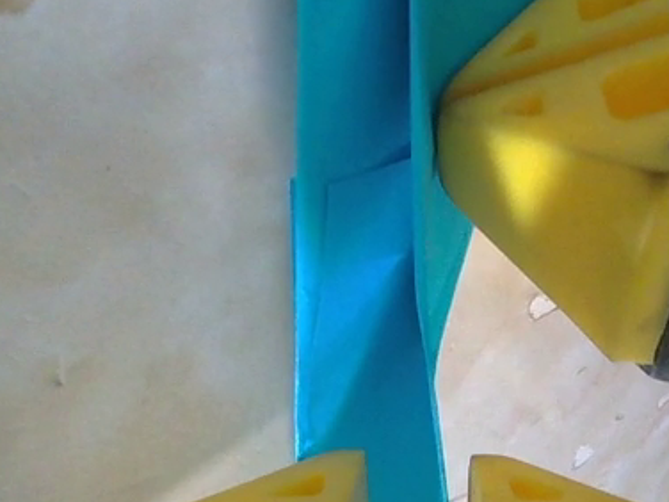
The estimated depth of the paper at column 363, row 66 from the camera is 9.0 centimetres.
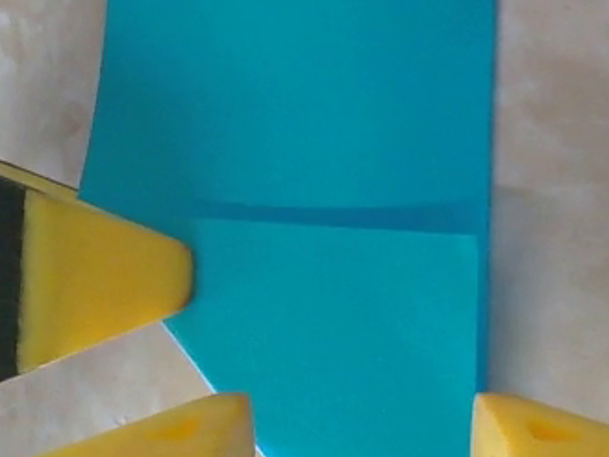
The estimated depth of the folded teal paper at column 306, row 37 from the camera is 18.6 centimetres.
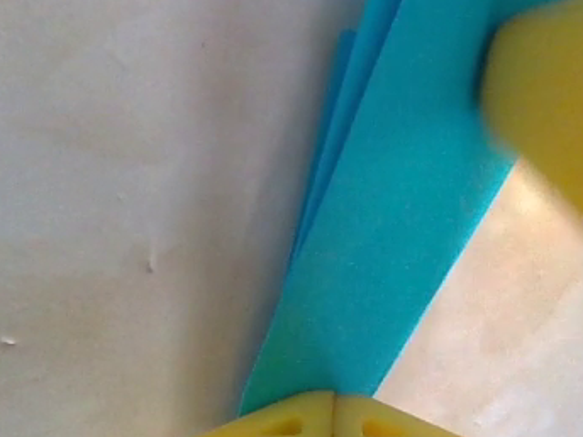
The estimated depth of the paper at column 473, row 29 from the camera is 8.3 centimetres.
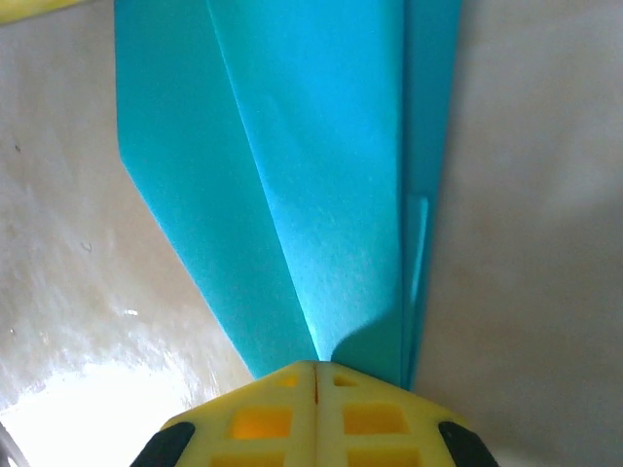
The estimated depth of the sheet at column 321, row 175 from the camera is 8.0 centimetres.
